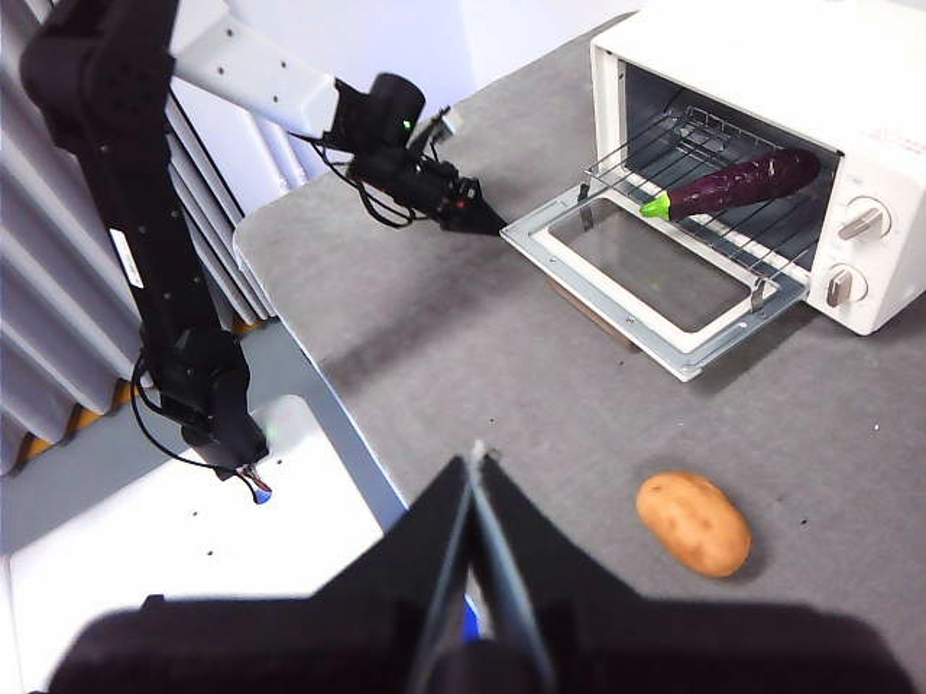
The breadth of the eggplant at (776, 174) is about 4 cm.
